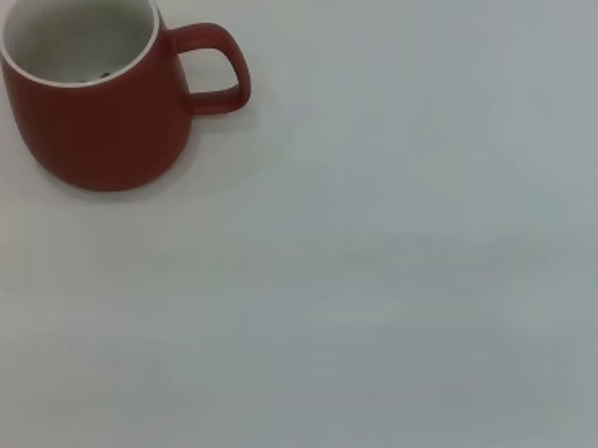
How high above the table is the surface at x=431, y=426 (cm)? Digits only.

0.0

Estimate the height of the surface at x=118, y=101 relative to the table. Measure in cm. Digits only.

7.0

